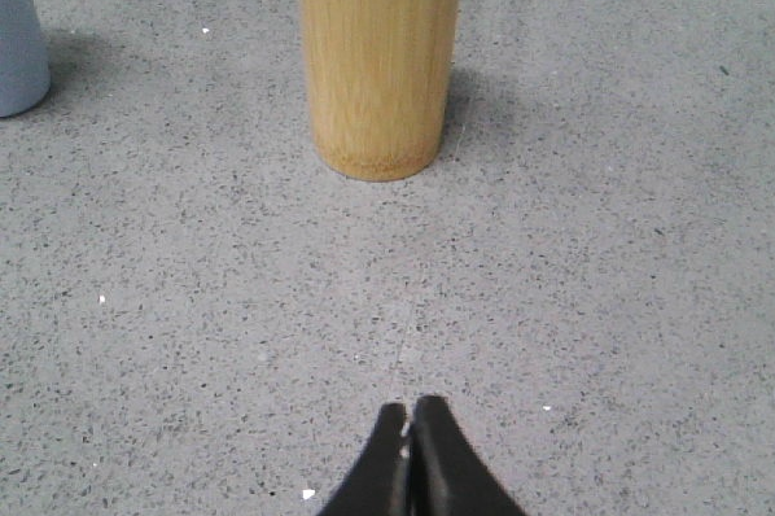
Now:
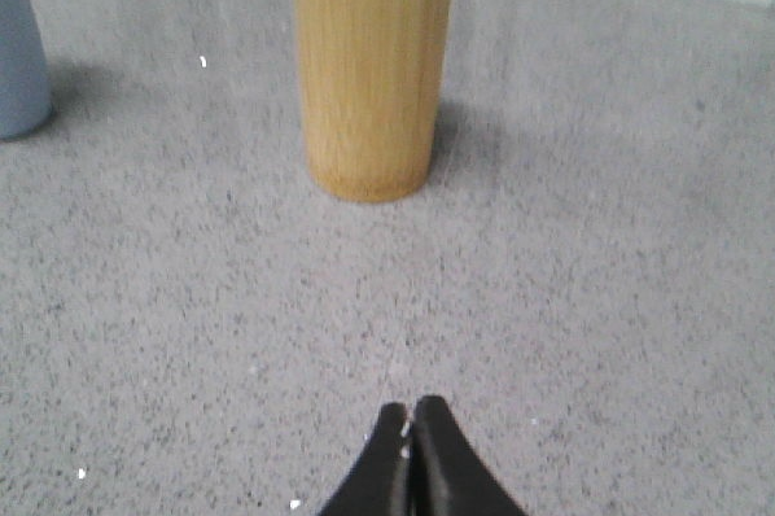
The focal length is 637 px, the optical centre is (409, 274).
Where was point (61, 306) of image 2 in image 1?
[68, 293]
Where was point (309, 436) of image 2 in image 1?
[320, 425]
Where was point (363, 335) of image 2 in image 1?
[373, 320]
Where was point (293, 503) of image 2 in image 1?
[305, 493]
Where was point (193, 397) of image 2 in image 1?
[204, 385]
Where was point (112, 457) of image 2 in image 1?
[124, 447]
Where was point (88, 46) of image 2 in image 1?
[87, 14]
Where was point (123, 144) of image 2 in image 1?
[126, 120]
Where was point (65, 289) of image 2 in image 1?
[71, 275]
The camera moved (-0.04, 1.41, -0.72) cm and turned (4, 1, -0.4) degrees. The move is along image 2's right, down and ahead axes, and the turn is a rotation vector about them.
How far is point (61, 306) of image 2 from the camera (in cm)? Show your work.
In image 1: (68, 293)
Lens distortion: small
With the camera's turn undone = (68, 293) rotated by (-4, -1, 0.4) degrees = (52, 336)
Parallax in y = 336 - 306 = 30 px
Pixels from centre = 336 - 274 = 62 px
Depth = (focal length * move down - pixels from centre * move ahead) / parallax = (637 * 1.41 - 62 * (-0.72)) / 30 = (898.17 - (-44.64)) / 30 = 942.81 / 30 = 31.4 cm
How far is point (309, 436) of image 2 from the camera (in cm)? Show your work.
In image 1: (320, 425)
Lens distortion: small
With the camera's turn undone = (320, 425) rotated by (-4, -1, 0.4) degrees = (306, 473)
Parallax in y = 473 - 436 = 37 px
Pixels from centre = 473 - 274 = 199 px
Depth = (focal length * move down - pixels from centre * move ahead) / parallax = (637 * 1.41 - 199 * (-0.72)) / 37 = (898.17 - (-143.28)) / 37 = 1041.45 / 37 = 28.1 cm
